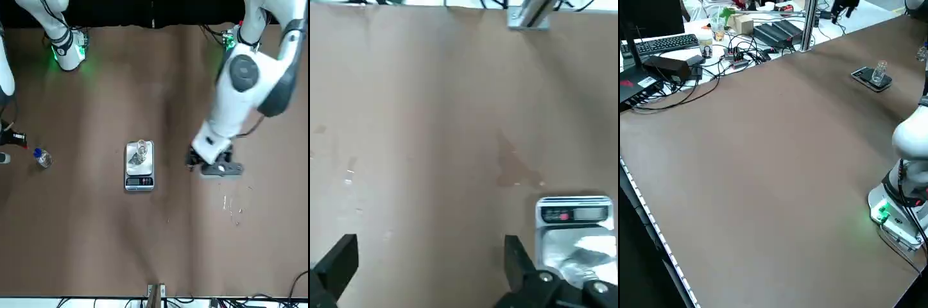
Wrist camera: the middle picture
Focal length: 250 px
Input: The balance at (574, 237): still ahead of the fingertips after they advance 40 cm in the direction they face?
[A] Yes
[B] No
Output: B
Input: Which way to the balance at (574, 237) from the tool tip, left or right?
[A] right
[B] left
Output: A
